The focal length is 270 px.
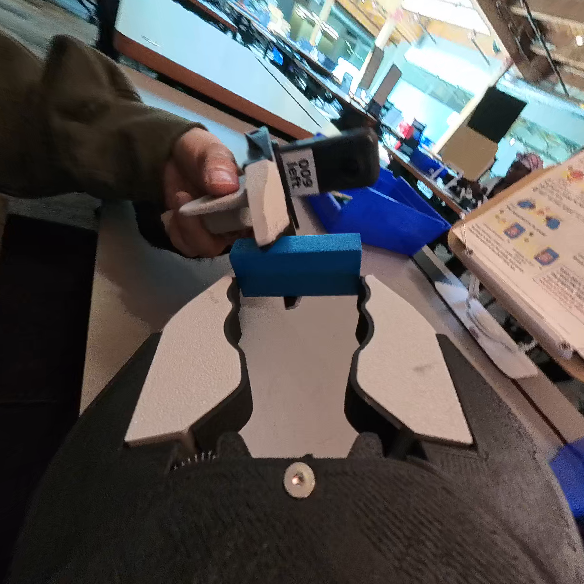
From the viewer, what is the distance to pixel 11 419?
16.5 cm

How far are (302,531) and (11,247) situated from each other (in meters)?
0.305

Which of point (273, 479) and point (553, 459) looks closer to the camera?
point (273, 479)

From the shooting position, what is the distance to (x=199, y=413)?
6.6cm

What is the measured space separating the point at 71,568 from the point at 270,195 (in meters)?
0.127

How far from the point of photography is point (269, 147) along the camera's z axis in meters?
0.148

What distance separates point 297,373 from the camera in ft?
0.809

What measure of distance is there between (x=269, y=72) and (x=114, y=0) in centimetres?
62.9

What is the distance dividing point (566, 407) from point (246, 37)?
6.142 metres

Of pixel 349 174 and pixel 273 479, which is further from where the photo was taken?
pixel 349 174

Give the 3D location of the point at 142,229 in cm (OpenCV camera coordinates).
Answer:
(-13.3, -5.6, 24.4)

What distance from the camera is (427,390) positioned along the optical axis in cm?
7.0

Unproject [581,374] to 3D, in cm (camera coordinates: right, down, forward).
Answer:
(39.8, 11.3, 35.4)

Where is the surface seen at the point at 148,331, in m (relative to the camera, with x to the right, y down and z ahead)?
(-0.110, 0.030, 0.208)

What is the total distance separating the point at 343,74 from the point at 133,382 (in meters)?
6.188

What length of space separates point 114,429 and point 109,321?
0.540 feet

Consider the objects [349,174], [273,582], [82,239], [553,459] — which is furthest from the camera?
[553,459]

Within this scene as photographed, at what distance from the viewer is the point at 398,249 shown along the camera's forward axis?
0.588 meters

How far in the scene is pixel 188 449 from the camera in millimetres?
63

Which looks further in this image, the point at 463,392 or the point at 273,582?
the point at 463,392

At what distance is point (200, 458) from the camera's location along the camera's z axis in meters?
0.067

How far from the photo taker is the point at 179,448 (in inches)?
2.39

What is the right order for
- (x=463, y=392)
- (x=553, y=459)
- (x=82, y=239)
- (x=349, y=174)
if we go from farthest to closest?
(x=553, y=459)
(x=82, y=239)
(x=349, y=174)
(x=463, y=392)
